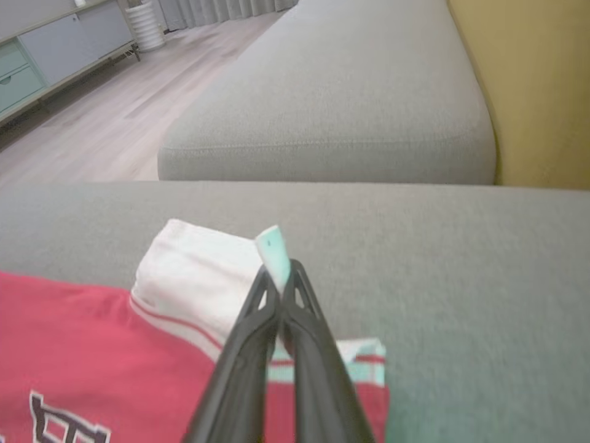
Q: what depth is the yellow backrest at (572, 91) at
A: It's about 311 mm away.
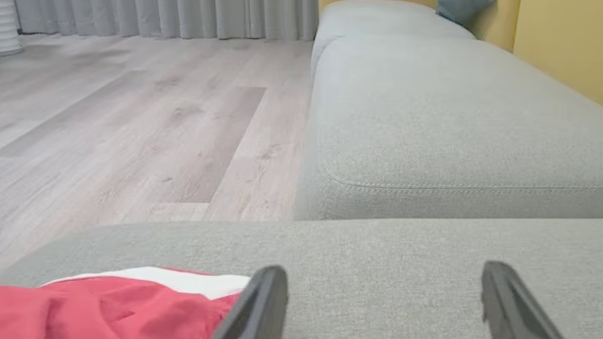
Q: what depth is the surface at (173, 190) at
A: It's about 1413 mm away.
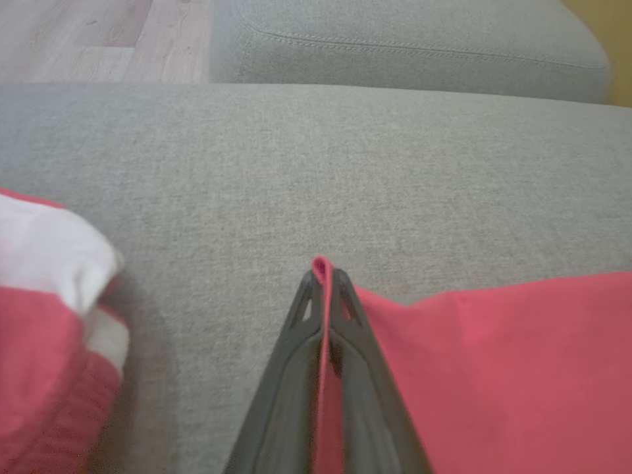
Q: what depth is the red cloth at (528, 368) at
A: It's about 113 mm away.
